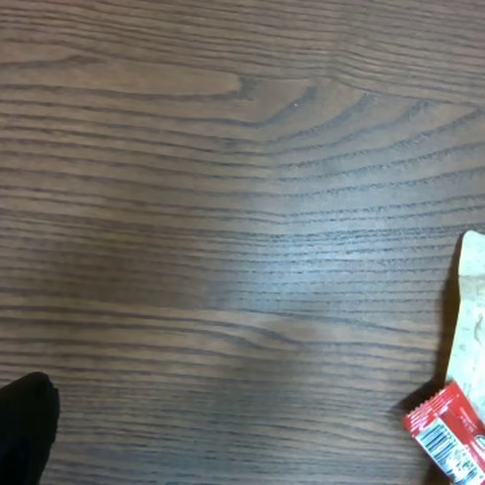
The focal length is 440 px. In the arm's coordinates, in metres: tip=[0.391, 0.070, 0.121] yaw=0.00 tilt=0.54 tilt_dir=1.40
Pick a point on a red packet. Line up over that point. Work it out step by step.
Red packet: pixel (446, 429)
Where the gripper would land: (253, 329)
Offset right in the image ≈ 0.094 m
Offset up in the image ≈ -0.046 m
Image right, in the arm's axes = (cos(yaw), sin(yaw)) = (cos(0.00), sin(0.00)) = (1.000, 0.000)
Image up, in the arm's axes = (-sin(yaw), cos(yaw)) = (0.000, 1.000)
Move = offset right * image right + offset up * image up = 0.094 * (1.000, 0.000) + (-0.046) * (0.000, 1.000) = (0.094, -0.046) m
Target = tip + move = (0.391, 0.070) + (0.094, -0.046) = (0.485, 0.024) m
Length of the move = sqrt(0.094^2 + (-0.046)^2) = 0.105 m
Already lined up (within 0.02 m)? 0.105 >= 0.02, so no
